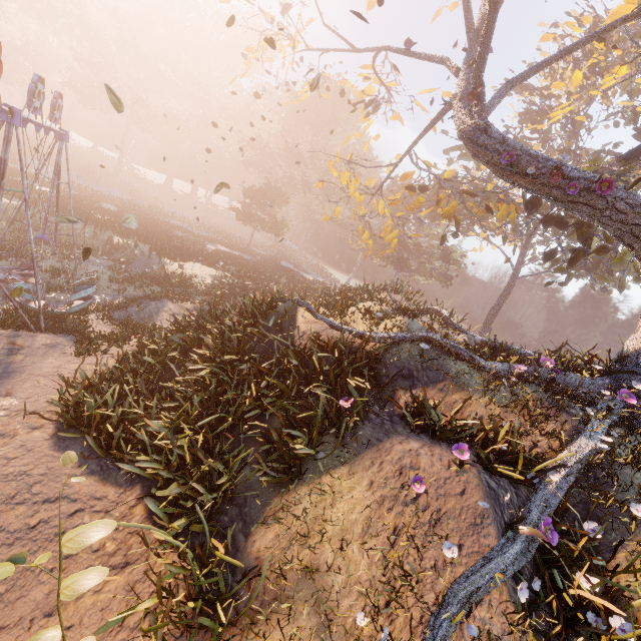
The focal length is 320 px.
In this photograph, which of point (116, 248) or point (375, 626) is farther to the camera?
point (116, 248)

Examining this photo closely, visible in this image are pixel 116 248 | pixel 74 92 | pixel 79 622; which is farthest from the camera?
pixel 74 92

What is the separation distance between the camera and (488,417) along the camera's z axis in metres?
6.91

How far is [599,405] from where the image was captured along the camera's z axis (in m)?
7.61

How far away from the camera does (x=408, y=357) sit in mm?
8828

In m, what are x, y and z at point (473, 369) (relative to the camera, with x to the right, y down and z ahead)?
(4.06, 1.29, 8.52)

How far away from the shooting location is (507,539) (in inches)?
205

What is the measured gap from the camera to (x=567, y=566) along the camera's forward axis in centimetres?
509

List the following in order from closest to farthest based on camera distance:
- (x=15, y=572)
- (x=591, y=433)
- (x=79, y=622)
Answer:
(x=79, y=622) < (x=15, y=572) < (x=591, y=433)

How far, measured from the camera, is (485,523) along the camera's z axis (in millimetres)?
5219

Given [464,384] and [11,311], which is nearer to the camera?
[464,384]

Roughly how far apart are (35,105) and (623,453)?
59.4ft

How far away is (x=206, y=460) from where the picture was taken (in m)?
5.91

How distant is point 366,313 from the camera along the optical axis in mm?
12609

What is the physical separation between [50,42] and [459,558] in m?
98.2

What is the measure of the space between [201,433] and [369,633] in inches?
179

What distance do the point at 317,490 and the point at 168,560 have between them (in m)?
2.65

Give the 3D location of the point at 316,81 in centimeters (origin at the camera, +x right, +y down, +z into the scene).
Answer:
(-7, -504, 676)

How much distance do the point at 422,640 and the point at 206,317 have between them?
9.31 metres

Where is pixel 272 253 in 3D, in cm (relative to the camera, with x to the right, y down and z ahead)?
(-790, -1105, 5319)

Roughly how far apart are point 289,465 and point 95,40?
221 ft

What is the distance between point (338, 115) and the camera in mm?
47438
